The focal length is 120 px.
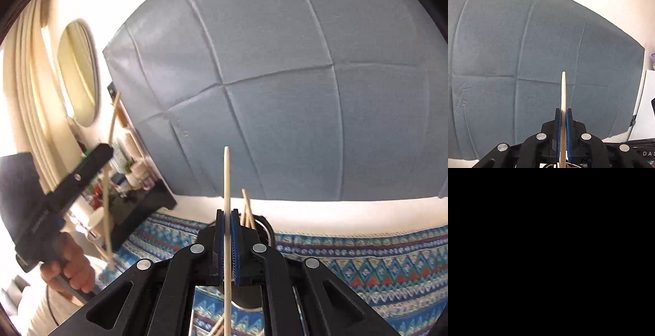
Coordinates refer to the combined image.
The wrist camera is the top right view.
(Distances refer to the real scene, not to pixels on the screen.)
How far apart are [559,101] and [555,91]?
0.131 feet

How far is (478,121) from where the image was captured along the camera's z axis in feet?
1.033

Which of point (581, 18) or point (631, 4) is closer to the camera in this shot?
point (581, 18)

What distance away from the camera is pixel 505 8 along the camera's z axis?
0.949 ft

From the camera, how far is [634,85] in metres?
0.667

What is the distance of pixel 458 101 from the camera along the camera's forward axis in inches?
11.00

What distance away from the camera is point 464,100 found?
11.33 inches

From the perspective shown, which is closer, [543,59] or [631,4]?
[543,59]

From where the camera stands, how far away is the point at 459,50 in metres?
0.258

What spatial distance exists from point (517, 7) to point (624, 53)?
0.551 metres

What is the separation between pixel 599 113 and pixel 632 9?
25.75 inches

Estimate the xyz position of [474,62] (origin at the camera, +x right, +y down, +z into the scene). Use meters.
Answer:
(-0.208, -0.056, 0.285)

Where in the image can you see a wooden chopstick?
(563,91)

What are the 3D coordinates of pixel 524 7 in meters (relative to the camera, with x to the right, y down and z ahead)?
(-0.085, -0.224, 0.311)

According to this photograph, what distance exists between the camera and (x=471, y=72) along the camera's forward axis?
11.24 inches

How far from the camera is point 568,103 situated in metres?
0.442

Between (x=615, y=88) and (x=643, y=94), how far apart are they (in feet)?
1.328

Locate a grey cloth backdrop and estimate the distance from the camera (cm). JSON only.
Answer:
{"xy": [522, 61], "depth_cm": 34.5}

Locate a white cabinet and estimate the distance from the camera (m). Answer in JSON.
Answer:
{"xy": [654, 86], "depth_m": 0.657}

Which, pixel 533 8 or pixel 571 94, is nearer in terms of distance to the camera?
pixel 533 8
